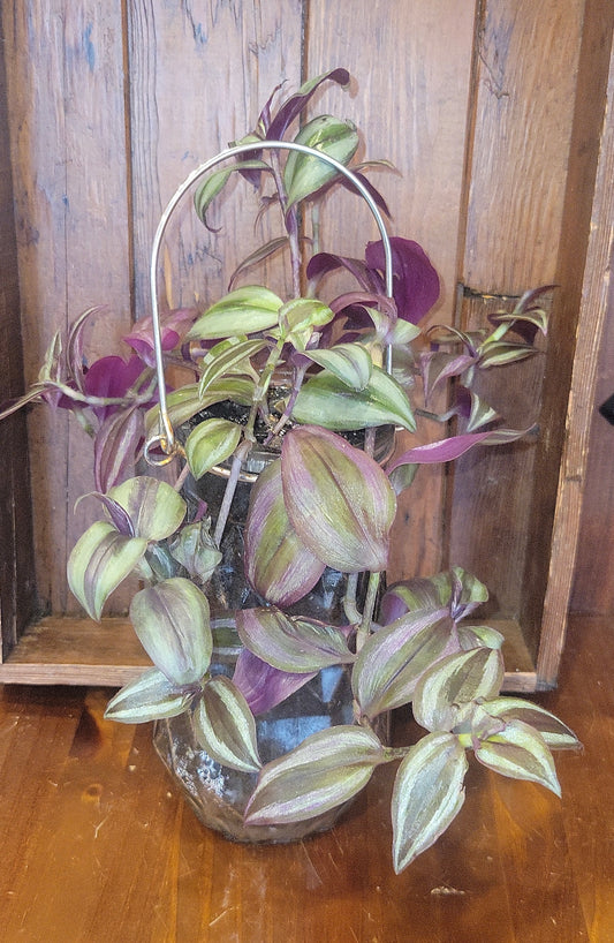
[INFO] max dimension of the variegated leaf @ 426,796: 58 millimetres.
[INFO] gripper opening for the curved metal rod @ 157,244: 116 millimetres.
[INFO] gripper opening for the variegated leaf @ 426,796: 28 millimetres.
